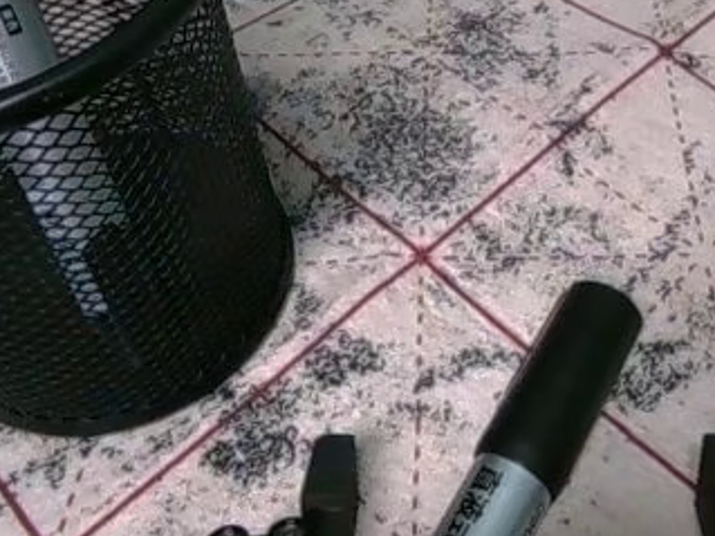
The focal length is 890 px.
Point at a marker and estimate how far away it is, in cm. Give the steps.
Location: (545, 418)
Edge pixels: (470, 468), (546, 508)
Apparent span = sqrt((546 - 470)^2 + (508 - 468)^2) = 86 px
Physical span ≈ 1.6 cm
Depth = focal length * physical span / apparent span = 890 * 1.6 / 86 = 16.6 cm
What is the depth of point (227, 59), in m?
0.165
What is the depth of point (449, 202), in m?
0.229
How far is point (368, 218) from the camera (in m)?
0.225
